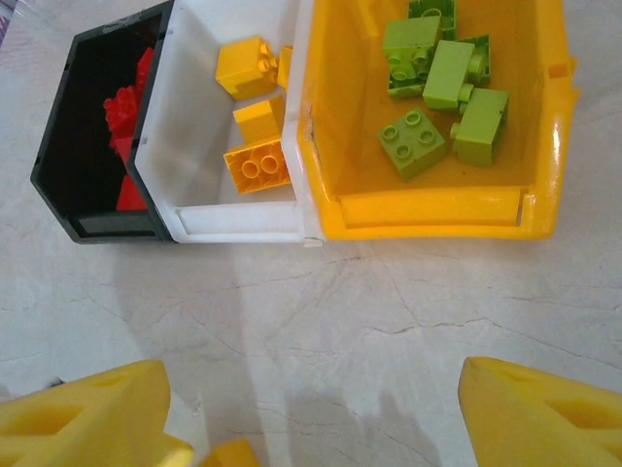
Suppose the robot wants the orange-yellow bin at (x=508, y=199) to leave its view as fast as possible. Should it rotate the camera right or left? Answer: Left.
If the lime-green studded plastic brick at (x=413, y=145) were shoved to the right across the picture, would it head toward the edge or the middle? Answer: The edge.
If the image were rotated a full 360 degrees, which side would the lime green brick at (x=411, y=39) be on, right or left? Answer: Right.
